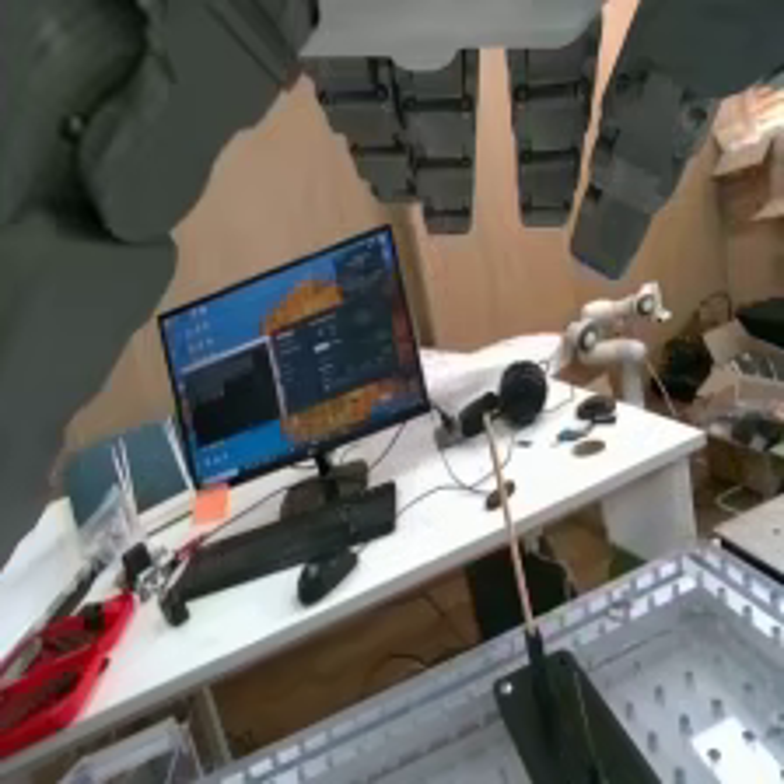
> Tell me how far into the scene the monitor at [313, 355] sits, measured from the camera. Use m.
Close to 1.062 m.
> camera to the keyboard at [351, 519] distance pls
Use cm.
That's 90.3 cm.
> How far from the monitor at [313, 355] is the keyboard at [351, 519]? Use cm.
The distance is about 30.6 cm.
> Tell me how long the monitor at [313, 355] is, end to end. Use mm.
538 mm.
